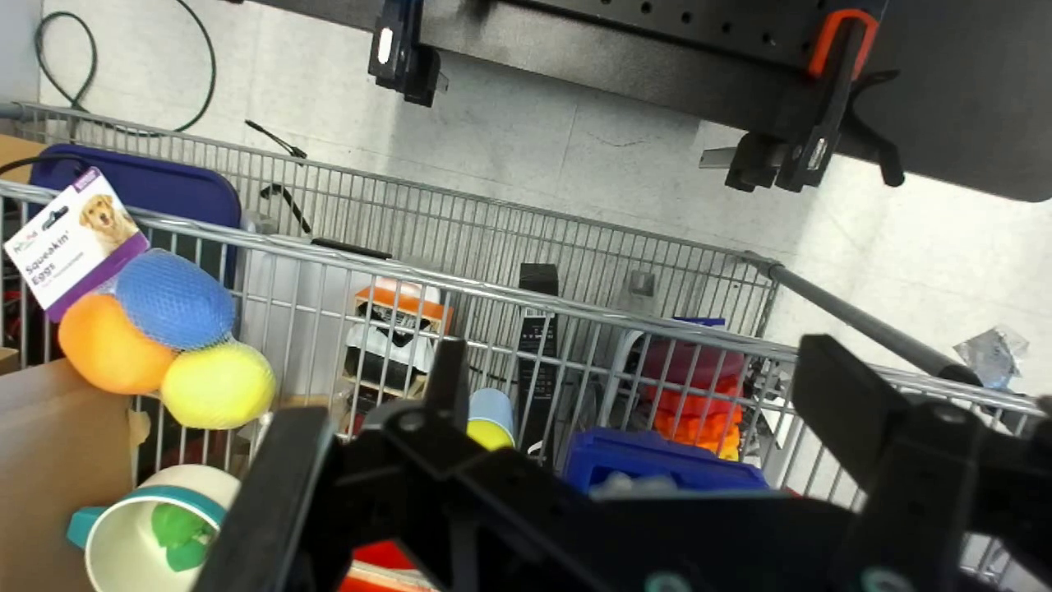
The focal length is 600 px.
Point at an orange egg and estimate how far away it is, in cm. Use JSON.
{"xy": [118, 358], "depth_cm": 43.5}
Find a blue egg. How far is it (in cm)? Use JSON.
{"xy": [177, 302], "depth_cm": 42.3}
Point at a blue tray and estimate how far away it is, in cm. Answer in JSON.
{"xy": [608, 450], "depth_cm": 42.3}
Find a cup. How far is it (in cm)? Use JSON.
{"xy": [111, 531], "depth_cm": 48.8}
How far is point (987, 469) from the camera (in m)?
0.111
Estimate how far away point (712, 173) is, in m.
1.152
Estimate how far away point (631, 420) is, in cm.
98.8
